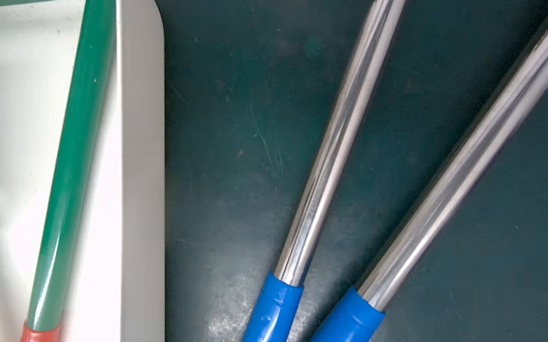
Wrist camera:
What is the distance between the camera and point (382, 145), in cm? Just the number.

23.9

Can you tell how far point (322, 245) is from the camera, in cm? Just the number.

24.2

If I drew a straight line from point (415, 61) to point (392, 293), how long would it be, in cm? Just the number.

13.8

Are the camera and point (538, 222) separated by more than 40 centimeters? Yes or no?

no

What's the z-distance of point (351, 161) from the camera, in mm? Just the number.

241

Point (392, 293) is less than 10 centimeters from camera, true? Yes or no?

no

